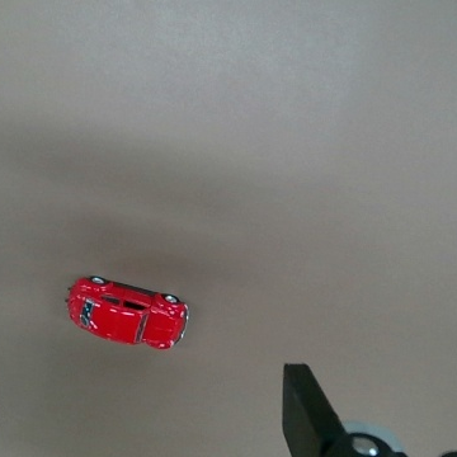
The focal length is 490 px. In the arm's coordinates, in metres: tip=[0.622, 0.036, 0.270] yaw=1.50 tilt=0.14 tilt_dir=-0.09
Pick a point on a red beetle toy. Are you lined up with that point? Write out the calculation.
Red beetle toy: at (127, 311)
Spot straight below the gripper: (158, 197)
Error right in the picture ~ -0.024 m
Error up in the picture ~ -0.076 m
Picture right, in the arm's axes = (cos(yaw), sin(yaw)) = (cos(1.50), sin(1.50)) = (0.071, 0.997)
Picture up, in the arm's axes = (-sin(yaw), cos(yaw)) = (-0.997, 0.071)
Move = error right * picture right + error up * picture up = -0.024 * (0.071, 0.997) + (-0.076) * (-0.997, 0.071) = (0.074, -0.029) m
New position = tip + move = (0.622, 0.036) + (0.074, -0.029) = (0.696, 0.007) m
Distance to move = sqrt(0.074**2 + (-0.029)**2) = 0.079 m
Lined up (within 0.02 m)? 0.079 >= 0.02, so no
